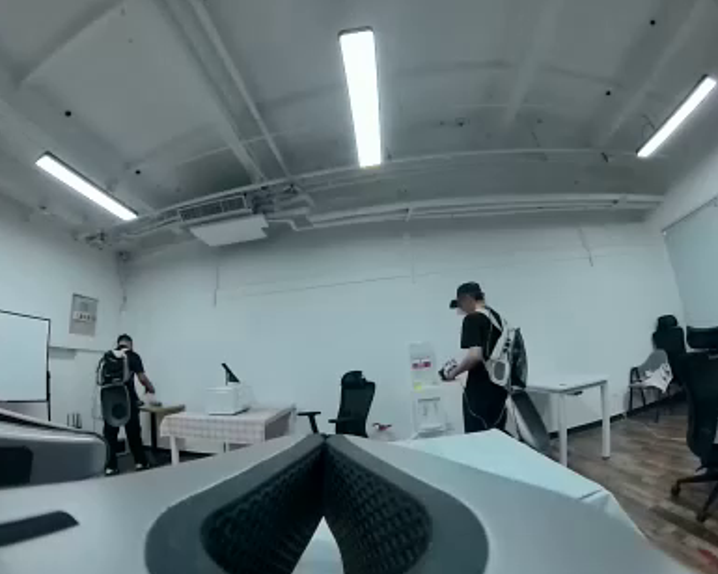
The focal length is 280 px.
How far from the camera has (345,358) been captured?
3.10 meters

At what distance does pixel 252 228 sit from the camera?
10.189 ft

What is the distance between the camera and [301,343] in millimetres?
3180

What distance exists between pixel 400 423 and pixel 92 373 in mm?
4052

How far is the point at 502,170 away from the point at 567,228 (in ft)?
3.83

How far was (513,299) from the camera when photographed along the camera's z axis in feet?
10.35

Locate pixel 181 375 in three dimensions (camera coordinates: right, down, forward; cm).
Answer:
(-229.6, 114.8, 314.6)

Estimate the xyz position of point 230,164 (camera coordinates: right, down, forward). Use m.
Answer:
(-1.413, -1.391, 2.844)

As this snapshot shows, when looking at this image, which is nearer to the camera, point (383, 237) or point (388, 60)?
point (388, 60)

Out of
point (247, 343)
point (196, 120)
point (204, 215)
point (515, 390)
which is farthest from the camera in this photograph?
point (247, 343)

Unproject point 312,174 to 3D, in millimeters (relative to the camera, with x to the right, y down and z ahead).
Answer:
(-420, -1056, 2517)

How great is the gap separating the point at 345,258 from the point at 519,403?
7.941ft

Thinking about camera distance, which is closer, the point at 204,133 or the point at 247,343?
the point at 204,133

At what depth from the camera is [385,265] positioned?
337.8cm

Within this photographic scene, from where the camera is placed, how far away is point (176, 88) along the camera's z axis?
1.84 m

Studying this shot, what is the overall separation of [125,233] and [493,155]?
4817 mm

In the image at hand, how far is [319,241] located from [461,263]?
176.1cm

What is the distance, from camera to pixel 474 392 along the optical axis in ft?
6.36

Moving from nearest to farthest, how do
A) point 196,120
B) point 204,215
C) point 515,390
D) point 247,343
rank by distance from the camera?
1. point 515,390
2. point 196,120
3. point 204,215
4. point 247,343

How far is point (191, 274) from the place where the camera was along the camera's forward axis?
353.2 cm

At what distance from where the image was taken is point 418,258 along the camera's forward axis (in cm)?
337.5

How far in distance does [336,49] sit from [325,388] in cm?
329.0
